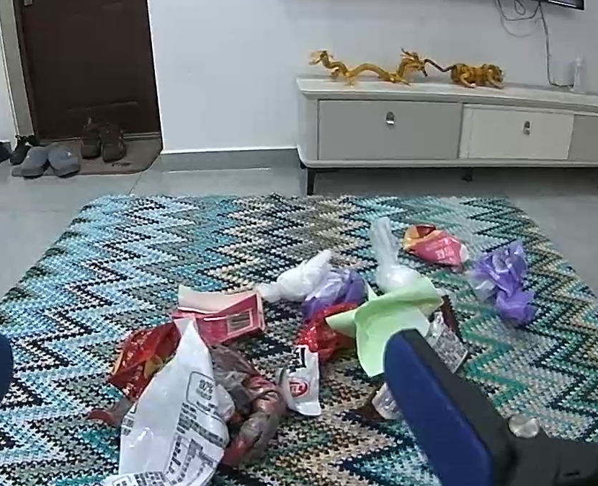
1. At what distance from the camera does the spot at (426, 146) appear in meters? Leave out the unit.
1.65
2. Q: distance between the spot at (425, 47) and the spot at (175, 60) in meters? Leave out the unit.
1.07
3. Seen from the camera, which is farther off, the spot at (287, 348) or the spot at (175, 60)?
spot at (175, 60)
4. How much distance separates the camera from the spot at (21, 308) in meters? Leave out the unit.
0.35
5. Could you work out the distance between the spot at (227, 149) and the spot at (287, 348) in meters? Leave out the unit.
1.66
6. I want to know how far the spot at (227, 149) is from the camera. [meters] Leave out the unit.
1.89
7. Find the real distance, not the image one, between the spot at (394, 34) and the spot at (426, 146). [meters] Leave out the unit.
0.50
